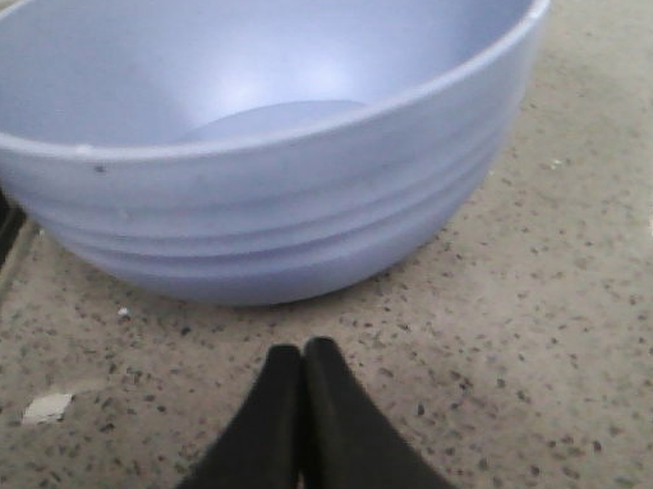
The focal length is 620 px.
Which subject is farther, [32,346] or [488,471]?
[32,346]

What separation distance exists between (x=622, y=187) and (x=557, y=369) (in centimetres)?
7.6

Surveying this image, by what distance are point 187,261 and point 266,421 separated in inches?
1.86

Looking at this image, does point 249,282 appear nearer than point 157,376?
Yes

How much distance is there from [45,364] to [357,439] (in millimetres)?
117

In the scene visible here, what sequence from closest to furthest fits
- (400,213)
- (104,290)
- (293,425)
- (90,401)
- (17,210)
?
(293,425), (400,213), (90,401), (104,290), (17,210)

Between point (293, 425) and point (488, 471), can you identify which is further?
point (488, 471)

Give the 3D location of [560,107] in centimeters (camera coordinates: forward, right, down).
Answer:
(23.6, 8.7, -5.1)

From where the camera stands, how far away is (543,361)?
15.1 centimetres

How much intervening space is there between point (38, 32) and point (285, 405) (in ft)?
0.488

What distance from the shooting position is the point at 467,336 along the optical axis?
0.524ft

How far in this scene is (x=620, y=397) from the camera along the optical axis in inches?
5.62

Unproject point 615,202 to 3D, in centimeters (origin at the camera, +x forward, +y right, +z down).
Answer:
(19.2, 8.7, -1.3)

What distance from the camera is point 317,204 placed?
11.2 centimetres

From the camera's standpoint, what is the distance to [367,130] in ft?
0.333

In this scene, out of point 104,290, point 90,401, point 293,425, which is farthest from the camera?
point 104,290

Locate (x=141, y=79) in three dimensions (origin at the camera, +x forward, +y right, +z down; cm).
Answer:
(21.4, -6.5, -5.7)

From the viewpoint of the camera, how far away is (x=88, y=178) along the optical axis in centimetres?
10.7

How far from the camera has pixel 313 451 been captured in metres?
0.094

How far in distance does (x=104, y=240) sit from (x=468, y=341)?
0.090 metres

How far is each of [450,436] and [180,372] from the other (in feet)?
0.223

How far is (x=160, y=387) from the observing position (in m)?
0.157

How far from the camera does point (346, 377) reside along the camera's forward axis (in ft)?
0.323
